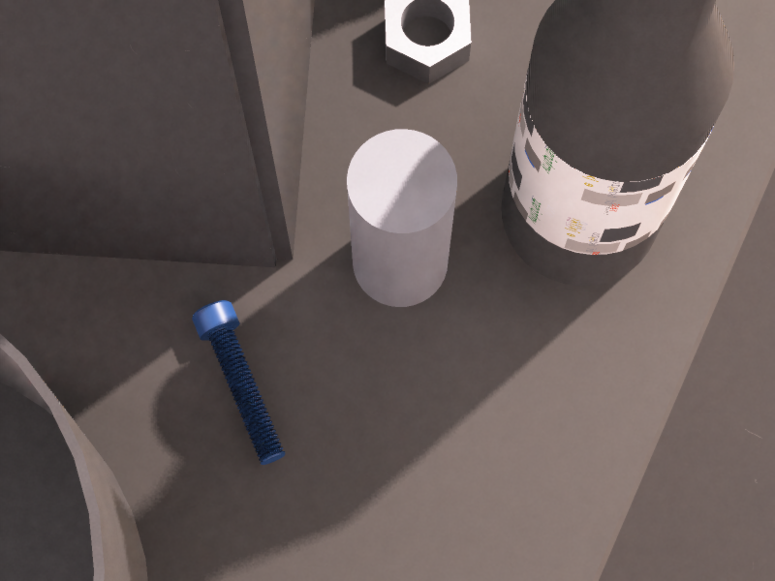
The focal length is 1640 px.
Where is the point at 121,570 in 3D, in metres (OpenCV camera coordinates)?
(-0.082, 0.087, 0.508)

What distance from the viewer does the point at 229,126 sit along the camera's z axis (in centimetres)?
47.6

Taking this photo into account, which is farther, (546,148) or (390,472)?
(390,472)

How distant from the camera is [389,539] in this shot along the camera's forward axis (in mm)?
585

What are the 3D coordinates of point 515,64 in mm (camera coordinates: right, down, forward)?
(50, -88, 635)

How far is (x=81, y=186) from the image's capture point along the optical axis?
536 mm

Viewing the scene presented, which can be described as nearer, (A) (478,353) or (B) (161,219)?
(B) (161,219)

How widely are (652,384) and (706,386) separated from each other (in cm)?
86.7

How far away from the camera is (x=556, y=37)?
47.1 cm

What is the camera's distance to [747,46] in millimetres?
637

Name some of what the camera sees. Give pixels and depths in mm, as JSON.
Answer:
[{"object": "nut", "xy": [422, 56], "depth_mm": 618}]

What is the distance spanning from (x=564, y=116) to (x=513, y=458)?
6.32 inches

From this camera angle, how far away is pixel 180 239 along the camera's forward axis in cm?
58.6

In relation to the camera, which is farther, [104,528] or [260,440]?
[260,440]

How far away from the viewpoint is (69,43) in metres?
0.426

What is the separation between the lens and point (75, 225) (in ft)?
1.895

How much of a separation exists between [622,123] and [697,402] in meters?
1.007

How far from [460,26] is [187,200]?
5.53 inches
